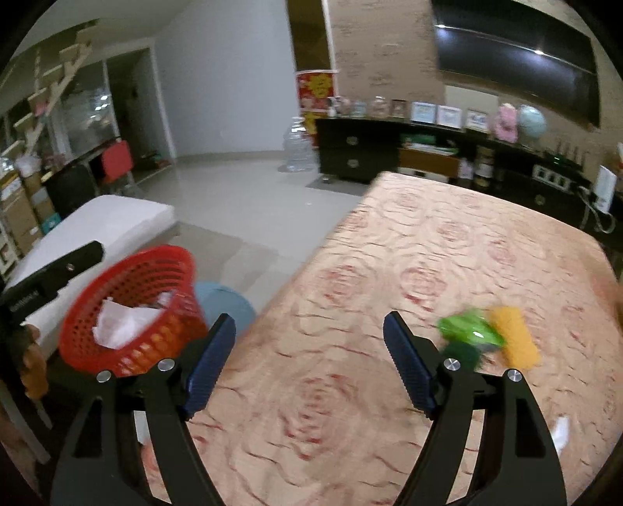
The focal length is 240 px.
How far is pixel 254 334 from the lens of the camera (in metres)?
0.24

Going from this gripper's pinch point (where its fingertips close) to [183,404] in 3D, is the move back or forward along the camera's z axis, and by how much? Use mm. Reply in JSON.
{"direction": "back", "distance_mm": 73}

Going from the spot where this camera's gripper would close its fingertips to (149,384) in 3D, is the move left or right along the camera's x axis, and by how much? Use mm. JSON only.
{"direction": "left", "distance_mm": 53}

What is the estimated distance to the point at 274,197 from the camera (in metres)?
1.47

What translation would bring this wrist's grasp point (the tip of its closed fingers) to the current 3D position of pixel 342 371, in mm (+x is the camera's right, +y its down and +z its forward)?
(29, 67, 69)

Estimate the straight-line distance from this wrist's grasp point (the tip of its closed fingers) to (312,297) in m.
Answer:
0.14

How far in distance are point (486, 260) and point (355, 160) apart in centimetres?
118.9

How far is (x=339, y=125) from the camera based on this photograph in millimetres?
1231

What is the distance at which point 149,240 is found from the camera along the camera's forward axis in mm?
481

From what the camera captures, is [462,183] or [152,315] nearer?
[152,315]

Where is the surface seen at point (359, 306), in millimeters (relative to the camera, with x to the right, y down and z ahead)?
(55, 54, 256)

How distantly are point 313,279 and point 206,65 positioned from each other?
9.389ft

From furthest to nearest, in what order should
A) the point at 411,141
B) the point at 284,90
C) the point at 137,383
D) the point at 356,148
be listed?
the point at 284,90, the point at 356,148, the point at 411,141, the point at 137,383

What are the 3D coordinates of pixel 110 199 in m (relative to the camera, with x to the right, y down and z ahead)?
(-0.753, -0.217, 0.663)

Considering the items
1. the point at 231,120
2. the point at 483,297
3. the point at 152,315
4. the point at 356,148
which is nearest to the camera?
the point at 483,297

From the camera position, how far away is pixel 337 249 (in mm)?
338

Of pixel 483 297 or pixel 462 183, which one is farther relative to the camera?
pixel 462 183

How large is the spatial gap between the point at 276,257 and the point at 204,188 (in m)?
1.25

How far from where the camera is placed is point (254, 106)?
192.4 centimetres

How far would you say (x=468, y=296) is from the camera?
9.52 inches

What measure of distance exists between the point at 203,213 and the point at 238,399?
1.49 meters

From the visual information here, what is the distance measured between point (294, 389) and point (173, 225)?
513 mm

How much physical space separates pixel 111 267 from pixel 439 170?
1423 mm

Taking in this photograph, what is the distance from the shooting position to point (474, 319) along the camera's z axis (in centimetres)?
19.7

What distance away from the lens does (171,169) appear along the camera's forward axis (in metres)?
2.79

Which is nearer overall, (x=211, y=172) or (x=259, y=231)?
(x=259, y=231)

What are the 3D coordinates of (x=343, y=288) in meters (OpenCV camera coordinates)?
(0.041, 0.037, 0.280)
